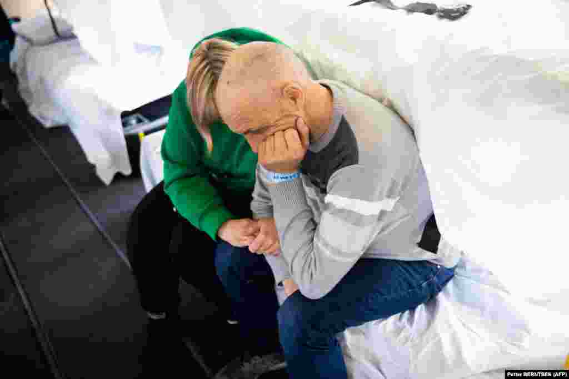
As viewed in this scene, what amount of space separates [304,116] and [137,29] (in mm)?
1521

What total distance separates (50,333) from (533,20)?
5.38 feet

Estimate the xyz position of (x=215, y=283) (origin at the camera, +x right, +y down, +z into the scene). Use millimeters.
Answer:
(-196, 269, 1269)

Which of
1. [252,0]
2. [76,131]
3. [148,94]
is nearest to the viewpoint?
[252,0]

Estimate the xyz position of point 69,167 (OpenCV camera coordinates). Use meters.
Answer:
(-1.19, -0.12, 2.46)

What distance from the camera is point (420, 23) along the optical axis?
34.3 inches

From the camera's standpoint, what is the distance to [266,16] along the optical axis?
3.89 feet

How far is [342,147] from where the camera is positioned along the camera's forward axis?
2.58ft

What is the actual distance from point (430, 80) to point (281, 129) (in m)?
0.28

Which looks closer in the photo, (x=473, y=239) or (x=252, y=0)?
(x=473, y=239)

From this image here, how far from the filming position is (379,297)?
844mm

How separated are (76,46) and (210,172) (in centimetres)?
208

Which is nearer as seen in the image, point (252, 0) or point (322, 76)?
point (322, 76)

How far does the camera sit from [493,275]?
89 cm

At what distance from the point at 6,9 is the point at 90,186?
6.84 ft

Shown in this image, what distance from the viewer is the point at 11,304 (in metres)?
1.66

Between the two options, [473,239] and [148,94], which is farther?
[148,94]

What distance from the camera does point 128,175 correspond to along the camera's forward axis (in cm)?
231

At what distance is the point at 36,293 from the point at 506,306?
5.30 ft

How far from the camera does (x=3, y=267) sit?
1.85 m

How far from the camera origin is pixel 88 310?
1580 millimetres

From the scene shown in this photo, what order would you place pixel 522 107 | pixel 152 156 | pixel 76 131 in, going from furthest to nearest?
1. pixel 76 131
2. pixel 152 156
3. pixel 522 107

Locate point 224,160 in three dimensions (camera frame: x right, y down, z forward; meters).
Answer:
(-0.15, -0.07, 1.14)
